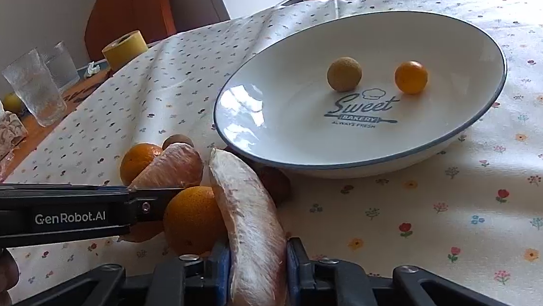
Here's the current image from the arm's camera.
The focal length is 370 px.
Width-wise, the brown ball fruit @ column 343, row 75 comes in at 2.8 centimeters.
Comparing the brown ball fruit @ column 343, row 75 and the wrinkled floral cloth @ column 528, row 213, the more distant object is the brown ball fruit.
